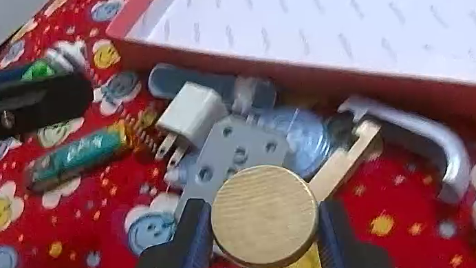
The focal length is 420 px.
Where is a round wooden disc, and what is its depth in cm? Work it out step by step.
Location: (265, 209)
Opposite edges: (210, 218), (316, 218)
Size in the image = 316 − 210 = 106 px
Actual size ≈ 3.0 cm
Distance from the camera = focal length × actual size ÷ size in the image = 420 × 3.0 ÷ 106 = 11.9 cm
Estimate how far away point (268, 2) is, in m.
0.299
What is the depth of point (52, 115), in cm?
13.5
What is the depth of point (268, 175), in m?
0.122
